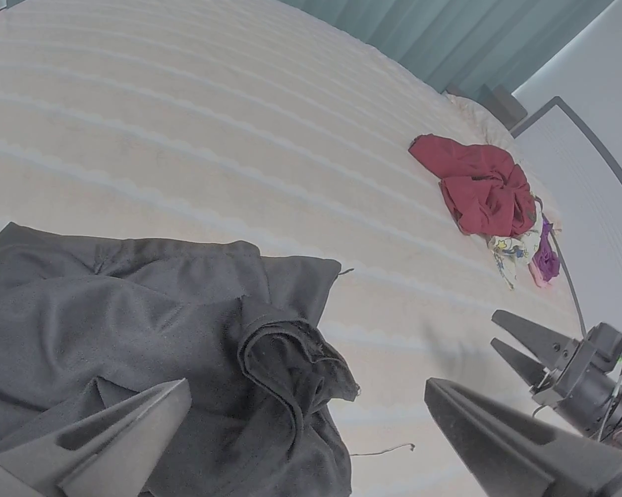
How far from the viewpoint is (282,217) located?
272 millimetres

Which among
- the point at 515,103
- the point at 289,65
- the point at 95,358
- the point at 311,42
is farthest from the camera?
the point at 515,103

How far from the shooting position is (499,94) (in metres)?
1.268

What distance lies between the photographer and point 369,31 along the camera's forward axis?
1105 millimetres

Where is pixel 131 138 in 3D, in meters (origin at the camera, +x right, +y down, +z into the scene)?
(-0.192, -0.121, 0.229)

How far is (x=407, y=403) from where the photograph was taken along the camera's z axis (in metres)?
0.233

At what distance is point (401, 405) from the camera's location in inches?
9.03

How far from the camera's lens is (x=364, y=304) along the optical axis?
26.8 centimetres

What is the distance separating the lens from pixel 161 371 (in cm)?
13.5

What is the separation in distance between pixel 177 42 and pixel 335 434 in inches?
23.94

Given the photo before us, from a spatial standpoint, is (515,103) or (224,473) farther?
(515,103)

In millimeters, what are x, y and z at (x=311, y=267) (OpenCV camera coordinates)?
(0, 18, 237)

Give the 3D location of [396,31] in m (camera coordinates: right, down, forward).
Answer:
(0.457, -1.157, 1.089)

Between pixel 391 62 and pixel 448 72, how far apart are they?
2.166 feet

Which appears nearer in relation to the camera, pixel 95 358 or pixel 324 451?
pixel 95 358

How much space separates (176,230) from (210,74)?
0.292m

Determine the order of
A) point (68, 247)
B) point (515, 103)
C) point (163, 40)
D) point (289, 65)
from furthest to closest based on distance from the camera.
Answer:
point (515, 103), point (289, 65), point (163, 40), point (68, 247)

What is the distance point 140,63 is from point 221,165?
24.4 centimetres

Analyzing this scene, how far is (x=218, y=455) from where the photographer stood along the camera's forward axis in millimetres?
136

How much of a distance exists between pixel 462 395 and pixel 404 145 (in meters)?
0.541

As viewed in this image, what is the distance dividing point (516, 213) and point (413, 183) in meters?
0.307

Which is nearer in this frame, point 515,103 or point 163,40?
point 163,40

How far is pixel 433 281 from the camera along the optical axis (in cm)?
34.2
